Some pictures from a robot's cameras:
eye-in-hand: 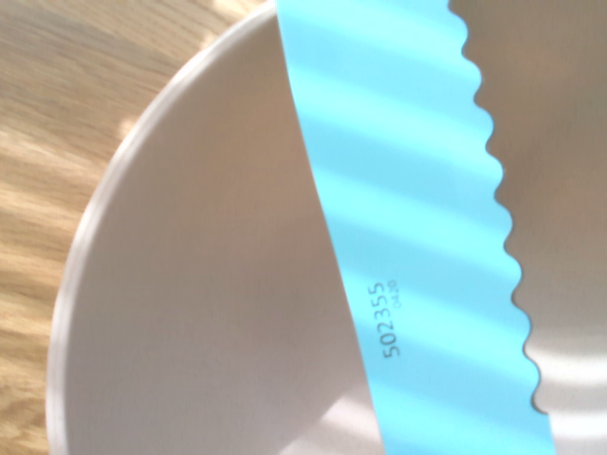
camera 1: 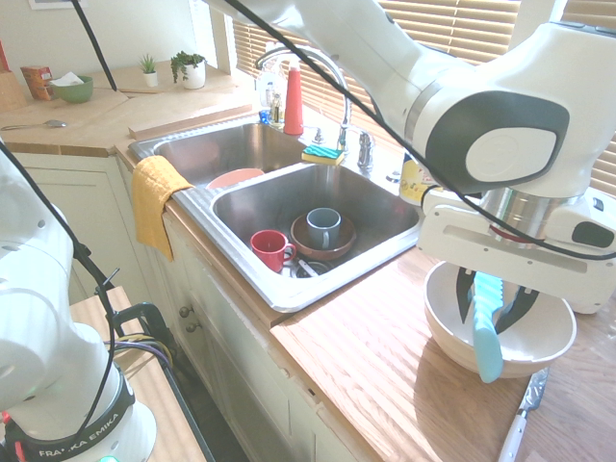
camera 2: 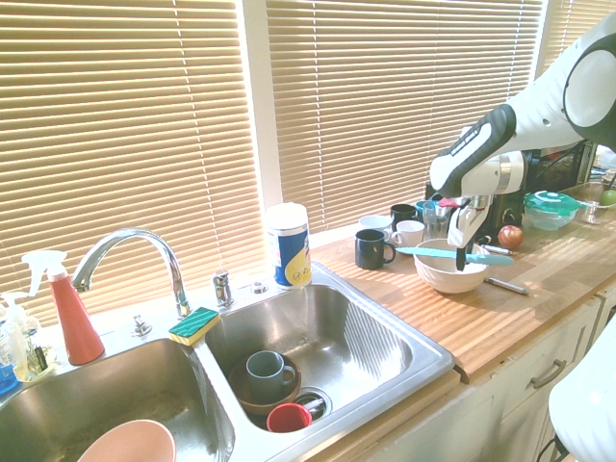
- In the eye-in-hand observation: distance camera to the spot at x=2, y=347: 8.1 inches
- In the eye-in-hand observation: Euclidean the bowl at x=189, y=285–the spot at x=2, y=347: 3.5 inches
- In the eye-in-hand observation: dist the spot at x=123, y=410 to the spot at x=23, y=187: 4.2 inches
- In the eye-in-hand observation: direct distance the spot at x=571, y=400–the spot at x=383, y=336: 4.7 inches
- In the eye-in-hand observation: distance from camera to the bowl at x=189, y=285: 6.4 inches
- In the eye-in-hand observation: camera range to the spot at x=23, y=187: 8.2 inches
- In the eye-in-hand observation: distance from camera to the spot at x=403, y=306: 4.4 inches
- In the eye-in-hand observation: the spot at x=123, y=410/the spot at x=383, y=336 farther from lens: the spot at x=123, y=410
